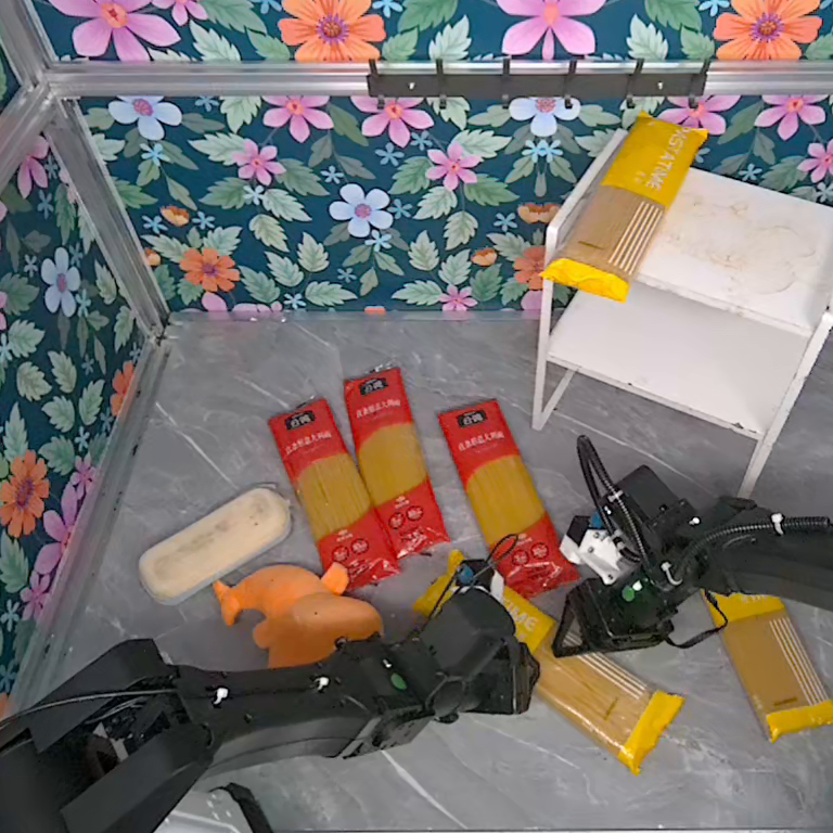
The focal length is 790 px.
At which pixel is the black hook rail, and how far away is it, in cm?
(573, 86), 94.2 cm
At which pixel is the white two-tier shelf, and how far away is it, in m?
(737, 287), 0.800 m
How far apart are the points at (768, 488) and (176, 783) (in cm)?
78.0
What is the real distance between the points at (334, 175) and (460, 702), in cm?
69.8
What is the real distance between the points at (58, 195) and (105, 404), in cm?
30.2
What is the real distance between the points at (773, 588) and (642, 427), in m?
0.481
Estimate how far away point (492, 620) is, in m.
0.689
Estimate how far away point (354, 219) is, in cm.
113.8
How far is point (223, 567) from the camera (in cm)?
94.2
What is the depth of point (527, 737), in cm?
84.6
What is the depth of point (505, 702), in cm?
76.9
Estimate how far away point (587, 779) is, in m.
0.821
